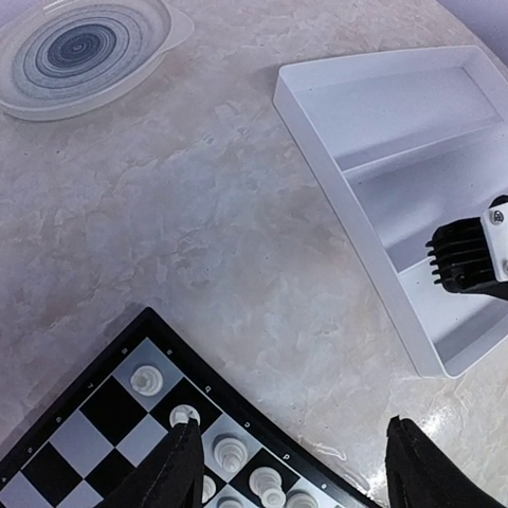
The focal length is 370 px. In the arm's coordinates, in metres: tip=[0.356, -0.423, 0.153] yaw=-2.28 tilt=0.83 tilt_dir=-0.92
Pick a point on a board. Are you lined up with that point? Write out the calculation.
Board: at (101, 429)
Going straight down, the gripper lands at: (247, 411)
Error right in the picture ≈ -0.090 m
Error up in the picture ≈ -0.015 m
Picture right, in the arm's axes = (cos(yaw), sin(yaw)) = (cos(-2.28), sin(-2.28)) = (-0.651, -0.759)
Picture up, in the arm's axes = (-sin(yaw), cos(yaw)) = (0.759, -0.651)
Move = error right × picture right + error up × picture up = -0.090 × (-0.651, -0.759) + (-0.015) × (0.759, -0.651) = (0.047, 0.078) m
Goal = tip + move = (0.356, -0.423) + (0.047, 0.078) = (0.403, -0.345) m
Distance to move = √(0.047² + 0.078²) = 0.091 m
Lined up (within 0.02 m)? 0.091 ≥ 0.02, so no
